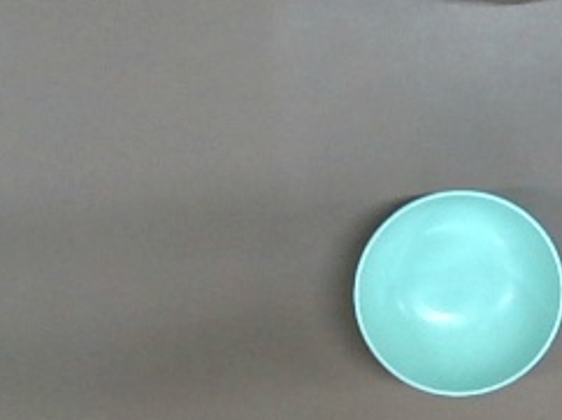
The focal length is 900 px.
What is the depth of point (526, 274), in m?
0.607
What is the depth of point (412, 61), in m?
0.597
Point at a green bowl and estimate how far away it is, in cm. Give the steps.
Location: (456, 291)
Edges: (458, 191), (458, 395)
Size in the image = 395 − 191 = 204 px
Physical size ≈ 13.8 cm
Distance = focal length × physical size ÷ size in the image = 900 × 13.8 ÷ 204 = 60.9 cm
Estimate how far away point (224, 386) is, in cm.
62.7
